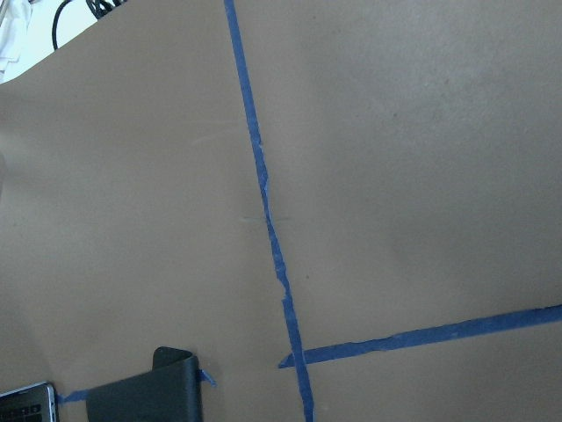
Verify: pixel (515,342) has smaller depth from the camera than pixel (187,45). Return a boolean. True
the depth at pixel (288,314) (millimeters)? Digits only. 318
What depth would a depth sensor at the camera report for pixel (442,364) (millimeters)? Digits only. 267
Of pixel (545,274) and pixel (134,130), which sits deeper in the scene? pixel (134,130)
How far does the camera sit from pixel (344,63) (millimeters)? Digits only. 328
